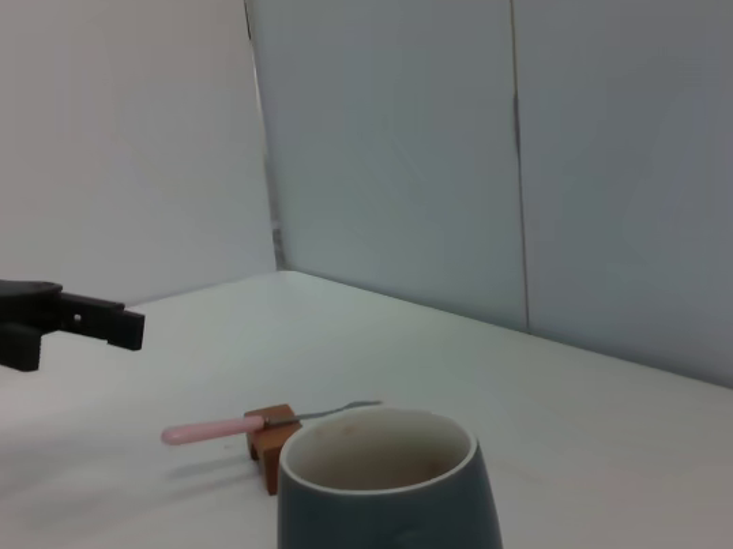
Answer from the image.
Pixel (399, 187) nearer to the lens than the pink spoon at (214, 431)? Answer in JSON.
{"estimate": false}
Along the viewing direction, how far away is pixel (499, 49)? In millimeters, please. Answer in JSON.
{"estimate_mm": 672}
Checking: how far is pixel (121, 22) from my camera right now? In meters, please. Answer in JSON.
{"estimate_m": 0.879}
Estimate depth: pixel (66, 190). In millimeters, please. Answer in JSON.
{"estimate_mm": 870}
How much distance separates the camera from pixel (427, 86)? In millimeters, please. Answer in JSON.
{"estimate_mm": 751}
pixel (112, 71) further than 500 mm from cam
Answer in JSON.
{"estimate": true}
